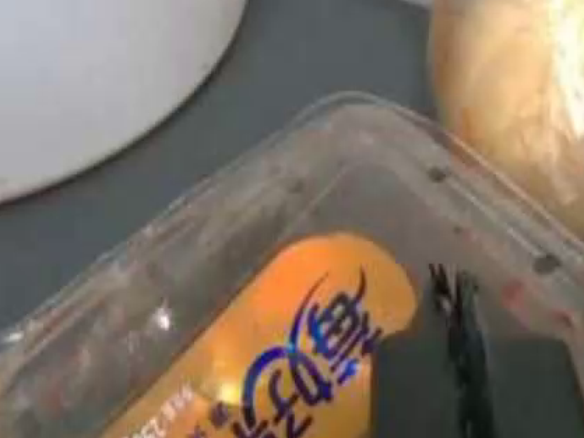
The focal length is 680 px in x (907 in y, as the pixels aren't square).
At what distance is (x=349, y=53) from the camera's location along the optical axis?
253 millimetres

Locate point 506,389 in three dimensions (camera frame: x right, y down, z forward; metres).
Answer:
(0.034, 0.020, 0.103)

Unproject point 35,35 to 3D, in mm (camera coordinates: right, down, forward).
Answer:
(-67, -36, 199)

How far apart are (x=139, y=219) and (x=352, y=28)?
10.2 centimetres

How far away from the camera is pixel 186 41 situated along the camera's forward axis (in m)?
0.239

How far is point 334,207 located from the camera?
0.186m

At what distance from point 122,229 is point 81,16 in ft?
0.148

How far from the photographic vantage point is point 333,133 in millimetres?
206

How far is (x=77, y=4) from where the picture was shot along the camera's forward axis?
202 mm

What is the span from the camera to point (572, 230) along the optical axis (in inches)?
7.10

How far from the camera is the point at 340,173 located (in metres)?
0.193

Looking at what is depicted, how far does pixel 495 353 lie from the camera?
10.9cm

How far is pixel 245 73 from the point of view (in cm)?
25.4

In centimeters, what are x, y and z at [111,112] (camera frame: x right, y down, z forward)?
(-5.4, -2.4, 22.5)
